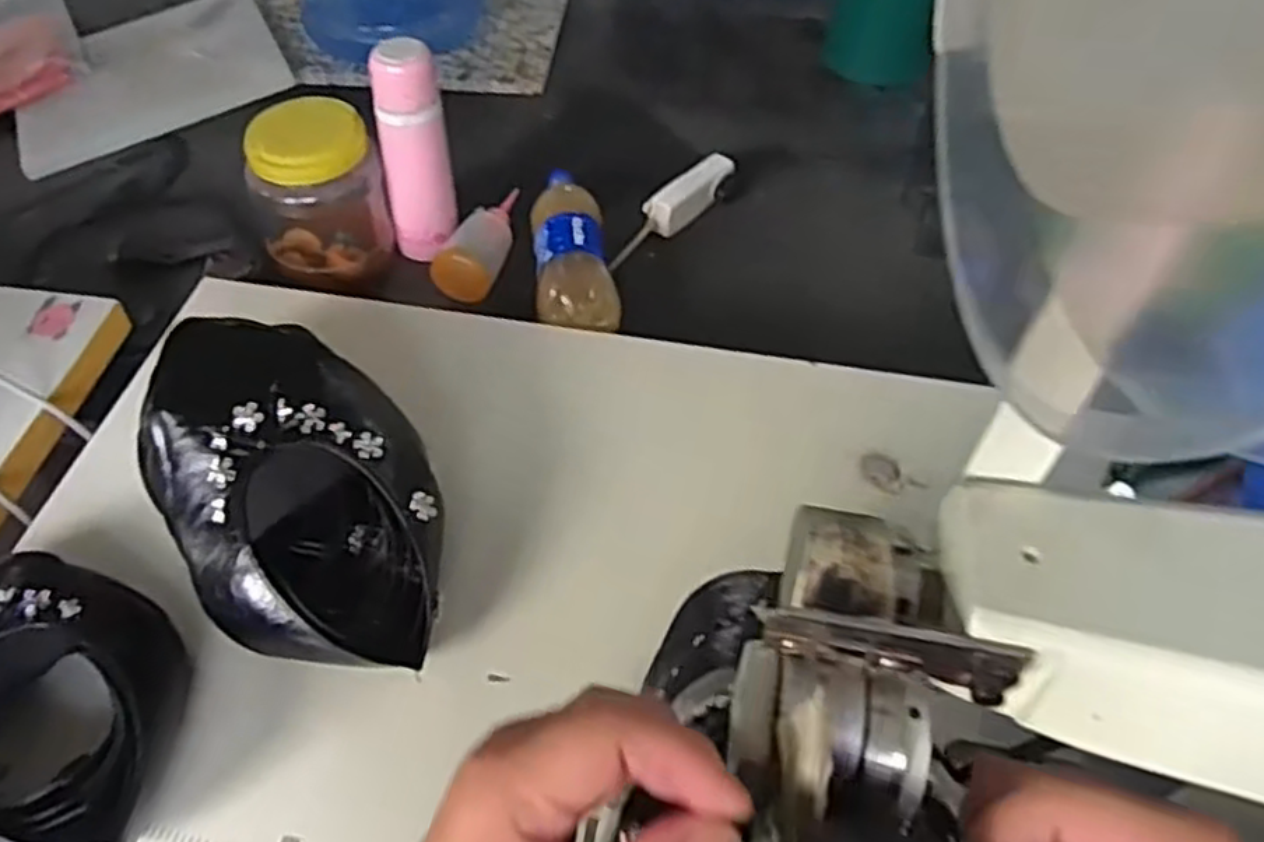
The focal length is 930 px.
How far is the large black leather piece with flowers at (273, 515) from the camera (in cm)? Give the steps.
Opposite edges: (290, 323), (290, 659)
Real size ≈ 23.8 cm
Apparent size = 659 − 323 = 336 px
Depth = focal length × real size ÷ apparent size = 930 × 23.8 ÷ 336 = 65.9 cm
